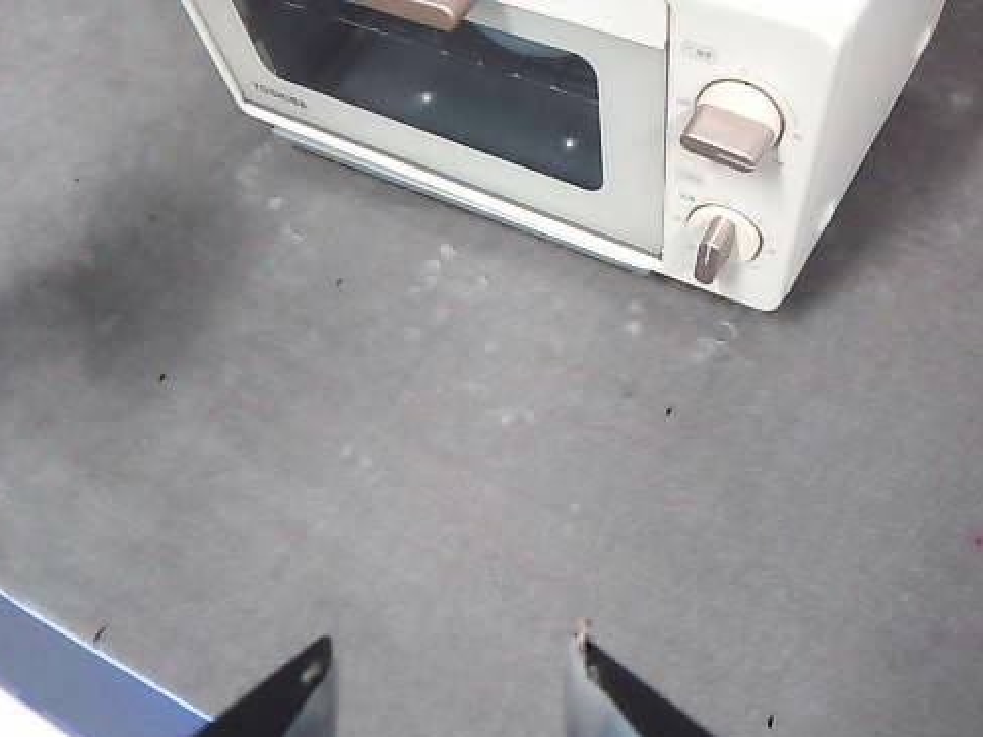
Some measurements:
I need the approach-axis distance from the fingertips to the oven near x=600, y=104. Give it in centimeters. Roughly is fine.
33
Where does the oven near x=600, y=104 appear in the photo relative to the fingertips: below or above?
above
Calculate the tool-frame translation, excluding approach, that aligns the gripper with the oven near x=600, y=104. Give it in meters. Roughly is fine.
0.07 to the right, then 0.08 up
